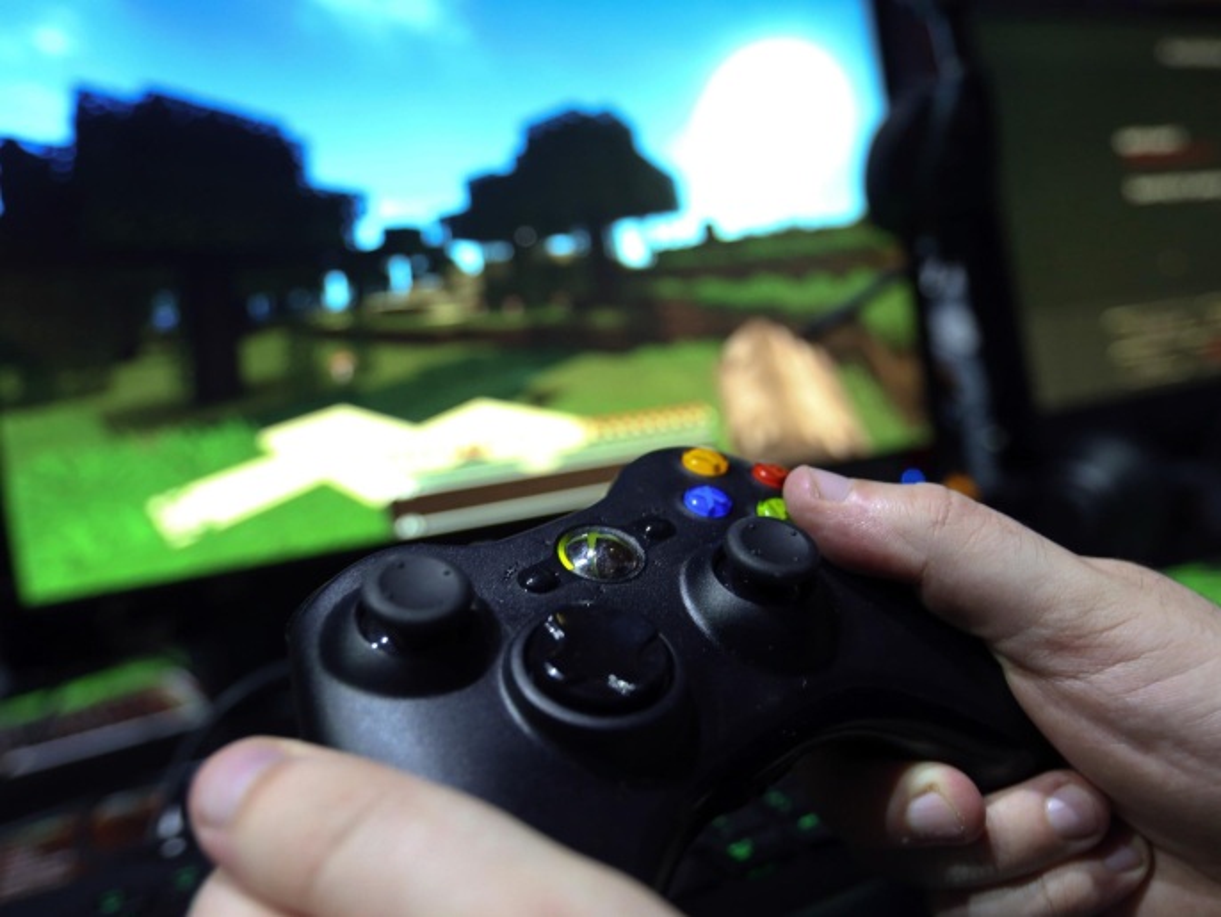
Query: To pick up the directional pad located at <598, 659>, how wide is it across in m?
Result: 0.025
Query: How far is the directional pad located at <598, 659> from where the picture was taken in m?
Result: 0.214
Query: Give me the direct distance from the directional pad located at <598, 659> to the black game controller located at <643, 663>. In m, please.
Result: 0.008
